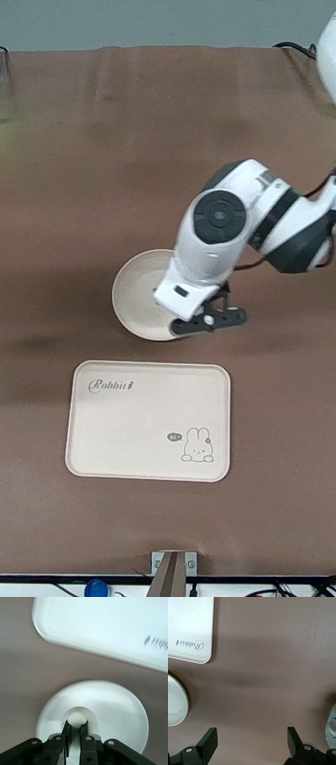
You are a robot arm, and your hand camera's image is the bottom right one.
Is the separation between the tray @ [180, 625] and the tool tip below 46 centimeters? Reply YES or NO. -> YES
